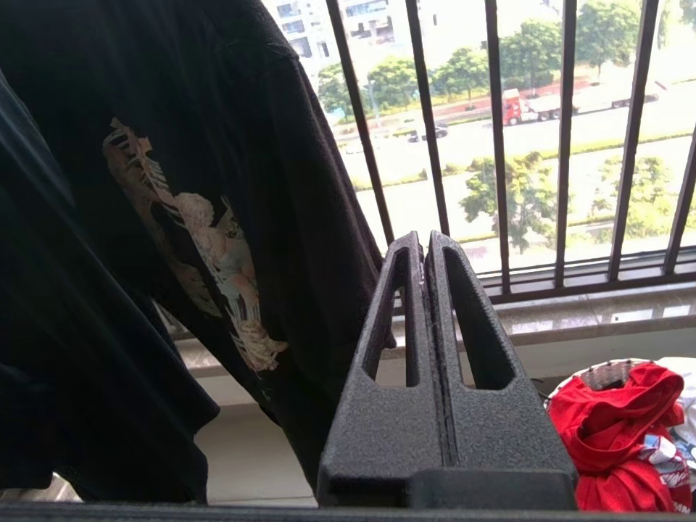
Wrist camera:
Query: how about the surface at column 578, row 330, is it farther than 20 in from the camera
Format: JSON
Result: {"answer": true}
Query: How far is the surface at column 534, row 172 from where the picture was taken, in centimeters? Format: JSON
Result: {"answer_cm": 97.1}
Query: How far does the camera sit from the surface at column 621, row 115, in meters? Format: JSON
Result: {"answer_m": 0.871}
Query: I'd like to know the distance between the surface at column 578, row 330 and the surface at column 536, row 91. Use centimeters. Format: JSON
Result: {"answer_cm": 57.6}
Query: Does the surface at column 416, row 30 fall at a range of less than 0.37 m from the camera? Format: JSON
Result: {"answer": false}
